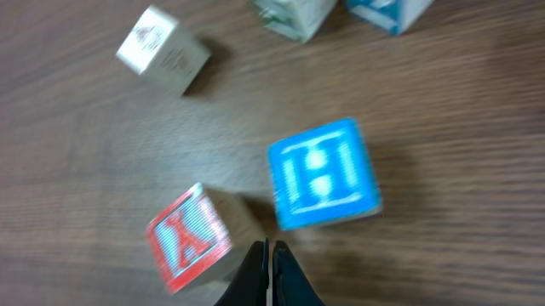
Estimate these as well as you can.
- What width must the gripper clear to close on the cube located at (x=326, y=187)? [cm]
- Approximately 3.2 centimetres.
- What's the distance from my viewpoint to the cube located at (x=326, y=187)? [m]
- About 0.087 metres.
